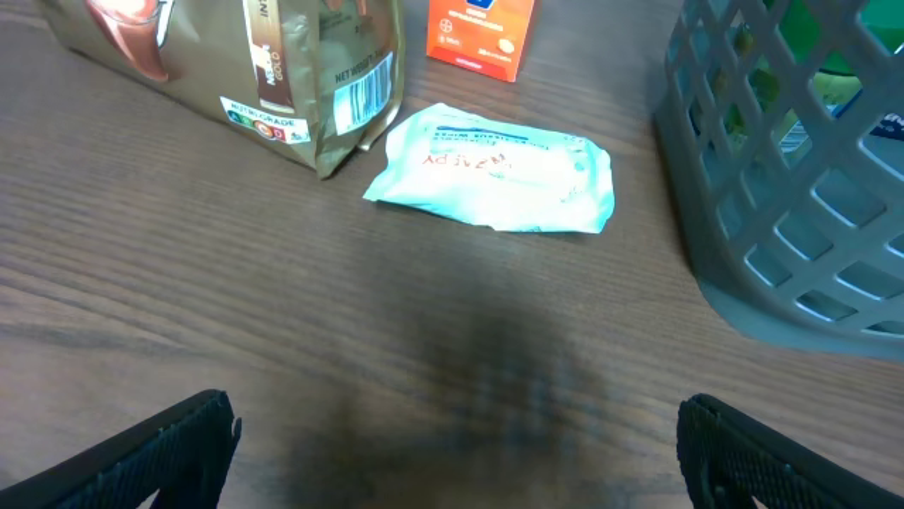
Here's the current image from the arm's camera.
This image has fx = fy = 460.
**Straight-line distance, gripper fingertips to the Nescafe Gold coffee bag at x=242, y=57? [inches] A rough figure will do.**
7

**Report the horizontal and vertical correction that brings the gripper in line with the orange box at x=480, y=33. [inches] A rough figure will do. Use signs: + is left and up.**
-1, 3

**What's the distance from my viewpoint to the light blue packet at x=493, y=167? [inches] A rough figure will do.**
9

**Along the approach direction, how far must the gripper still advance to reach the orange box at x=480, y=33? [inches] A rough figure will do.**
11

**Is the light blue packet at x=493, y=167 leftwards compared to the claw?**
no

